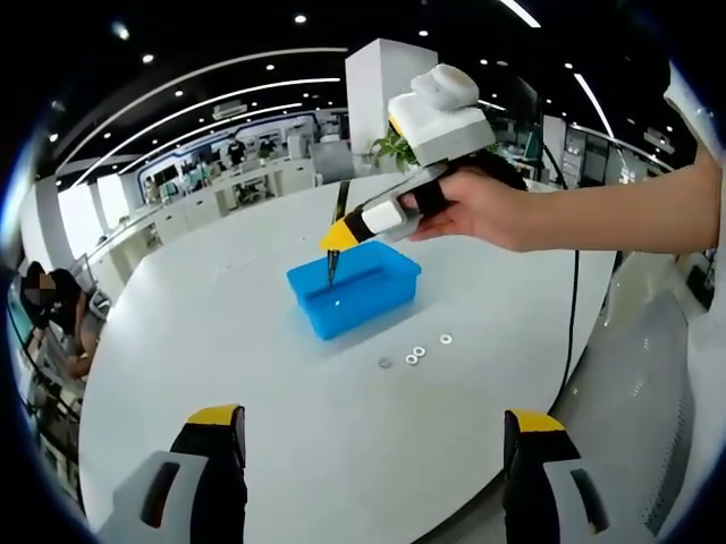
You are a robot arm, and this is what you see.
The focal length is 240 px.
**Question:** the depth at the blue rectangular plastic container at (374,300)? Roughly is fine.
**Answer:** The estimated depth of the blue rectangular plastic container at (374,300) from the camera is 32 centimetres.

**Question:** Pixel (440,151): less than 20 centimetres from camera? Write 1 for yes and 0 for no.
**Answer:** 1

**Question:** please estimate depth for the white table at (227,339)
Roughly is fine.
**Answer:** The white table at (227,339) lies at roughly 31 centimetres from the camera.

